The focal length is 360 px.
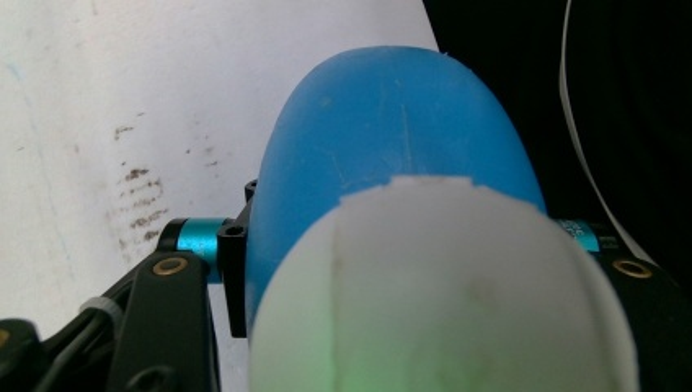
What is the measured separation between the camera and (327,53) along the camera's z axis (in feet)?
0.866

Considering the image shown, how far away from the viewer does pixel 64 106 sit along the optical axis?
10.06 inches

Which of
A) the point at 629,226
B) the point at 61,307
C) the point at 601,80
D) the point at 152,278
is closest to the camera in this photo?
the point at 152,278

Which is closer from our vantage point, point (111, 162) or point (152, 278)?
point (152, 278)

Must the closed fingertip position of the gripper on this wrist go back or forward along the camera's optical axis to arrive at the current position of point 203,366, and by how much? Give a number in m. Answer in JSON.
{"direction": "back", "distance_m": 0.053}

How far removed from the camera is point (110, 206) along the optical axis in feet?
0.824

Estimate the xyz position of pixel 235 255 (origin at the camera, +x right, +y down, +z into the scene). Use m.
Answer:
(-0.031, 0.017, 0.099)

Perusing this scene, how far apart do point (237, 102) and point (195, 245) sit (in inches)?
7.24

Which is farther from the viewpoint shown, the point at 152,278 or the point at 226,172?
the point at 226,172

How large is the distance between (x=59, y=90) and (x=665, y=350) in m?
0.346

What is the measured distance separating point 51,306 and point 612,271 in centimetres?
31.9

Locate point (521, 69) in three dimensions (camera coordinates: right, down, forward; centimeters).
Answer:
(14.2, -10.2, 28.5)

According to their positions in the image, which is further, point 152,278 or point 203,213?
point 203,213

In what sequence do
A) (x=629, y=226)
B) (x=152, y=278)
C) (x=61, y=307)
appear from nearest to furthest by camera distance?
(x=152, y=278), (x=61, y=307), (x=629, y=226)

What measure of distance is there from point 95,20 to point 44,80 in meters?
0.058

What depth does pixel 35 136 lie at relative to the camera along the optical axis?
253 mm

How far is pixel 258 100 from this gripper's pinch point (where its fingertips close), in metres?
0.181

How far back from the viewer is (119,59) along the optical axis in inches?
10.20

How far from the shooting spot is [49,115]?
255 millimetres

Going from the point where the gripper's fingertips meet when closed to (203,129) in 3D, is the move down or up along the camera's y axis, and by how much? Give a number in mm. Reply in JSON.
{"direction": "up", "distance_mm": 50}

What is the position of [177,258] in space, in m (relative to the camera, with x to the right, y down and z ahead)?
(-0.043, 0.016, 0.089)

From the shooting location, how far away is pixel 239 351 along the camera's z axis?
0.808 feet

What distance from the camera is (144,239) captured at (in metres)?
0.250

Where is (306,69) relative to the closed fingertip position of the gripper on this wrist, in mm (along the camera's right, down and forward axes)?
(-40, -96, 151)

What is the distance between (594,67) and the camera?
0.904 feet

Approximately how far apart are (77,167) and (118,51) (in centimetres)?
9.0

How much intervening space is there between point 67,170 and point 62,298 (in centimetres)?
9.0
